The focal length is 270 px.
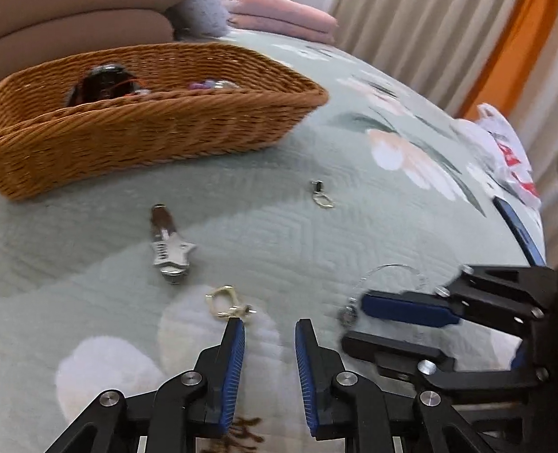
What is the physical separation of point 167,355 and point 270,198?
125 mm

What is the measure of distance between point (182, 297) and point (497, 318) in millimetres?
166

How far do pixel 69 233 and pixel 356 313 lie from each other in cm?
17.6

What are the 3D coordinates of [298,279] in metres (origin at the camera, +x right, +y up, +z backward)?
(0.011, -0.030, -0.153)

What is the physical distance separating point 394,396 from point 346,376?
17mm

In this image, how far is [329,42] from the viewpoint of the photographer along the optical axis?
4.235 feet

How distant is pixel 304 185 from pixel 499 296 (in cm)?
16.2

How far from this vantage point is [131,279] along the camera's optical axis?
12.3 cm

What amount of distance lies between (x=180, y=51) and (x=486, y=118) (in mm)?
882

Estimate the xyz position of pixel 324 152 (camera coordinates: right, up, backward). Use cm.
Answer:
(4.6, 7.6, -26.9)

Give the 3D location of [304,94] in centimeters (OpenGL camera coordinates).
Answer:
(1.9, 9.9, -18.7)

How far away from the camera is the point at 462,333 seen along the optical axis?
16.1 cm

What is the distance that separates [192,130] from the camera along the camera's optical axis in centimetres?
16.9

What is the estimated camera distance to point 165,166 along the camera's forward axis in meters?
0.186

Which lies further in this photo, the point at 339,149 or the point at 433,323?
the point at 339,149

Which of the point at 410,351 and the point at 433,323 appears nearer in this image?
the point at 410,351

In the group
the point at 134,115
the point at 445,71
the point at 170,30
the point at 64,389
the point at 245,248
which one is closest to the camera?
the point at 64,389

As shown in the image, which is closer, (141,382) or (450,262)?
(141,382)

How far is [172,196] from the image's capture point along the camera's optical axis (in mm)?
168

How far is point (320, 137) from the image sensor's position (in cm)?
29.2

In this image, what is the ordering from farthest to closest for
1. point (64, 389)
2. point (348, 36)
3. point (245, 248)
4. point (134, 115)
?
point (348, 36) > point (245, 248) > point (134, 115) > point (64, 389)

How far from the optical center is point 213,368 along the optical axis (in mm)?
78

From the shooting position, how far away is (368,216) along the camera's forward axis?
8.41 inches
